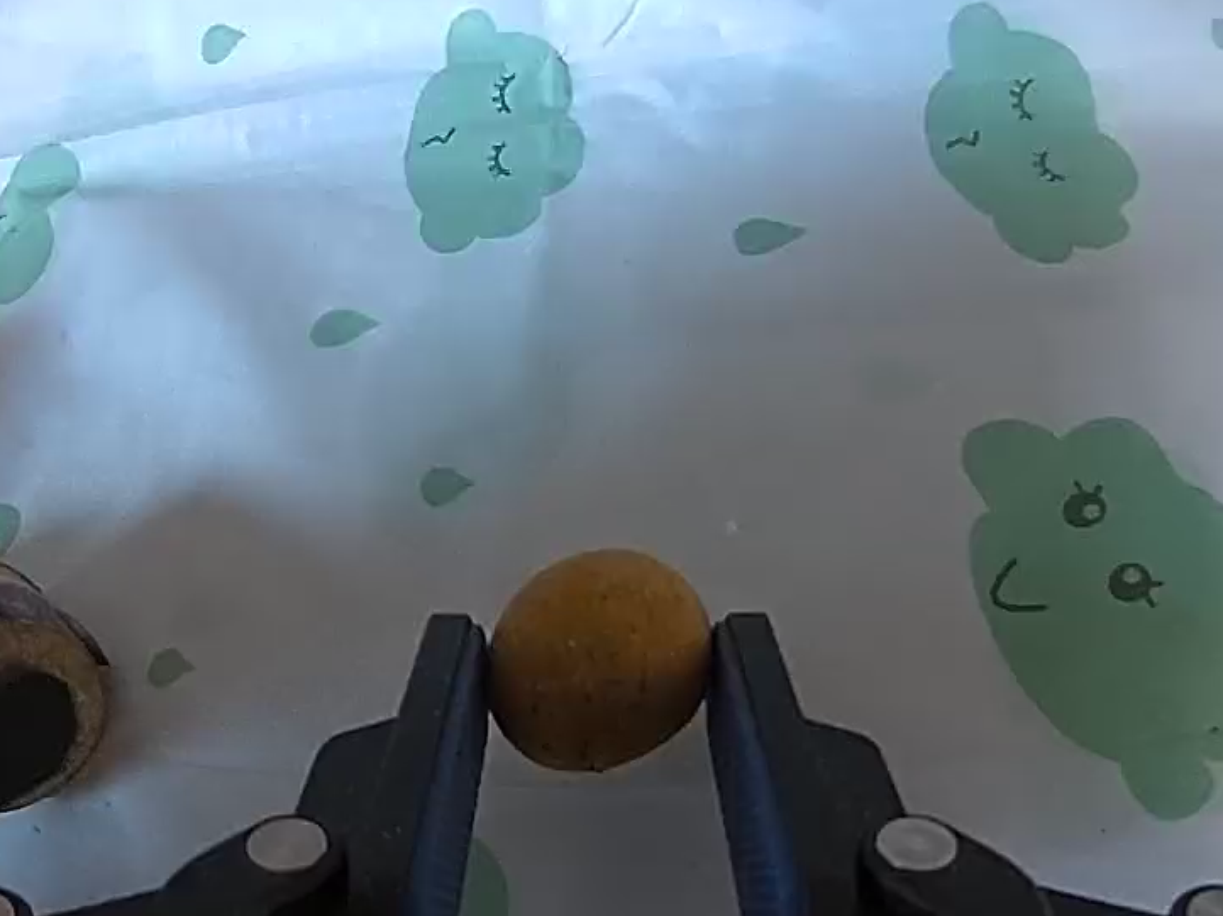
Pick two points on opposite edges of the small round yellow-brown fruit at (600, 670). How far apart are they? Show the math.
True size ≈ 2.5 cm
Edges: (600, 551), (600, 772)
Size in pixels = 772 − 551 = 221 px
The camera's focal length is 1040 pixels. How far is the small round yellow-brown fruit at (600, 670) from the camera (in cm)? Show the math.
Distance from the camera = focal length × true size / size in pixels = 1040 × 2.5 / 221 = 11.8 cm
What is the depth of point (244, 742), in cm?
14.6
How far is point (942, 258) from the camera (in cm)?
18.6
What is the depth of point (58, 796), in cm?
14.3
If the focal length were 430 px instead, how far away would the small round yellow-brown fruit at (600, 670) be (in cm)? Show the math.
Distance from the camera = focal length × true size / size in pixels = 430 × 2.5 / 221 = 4.9 cm
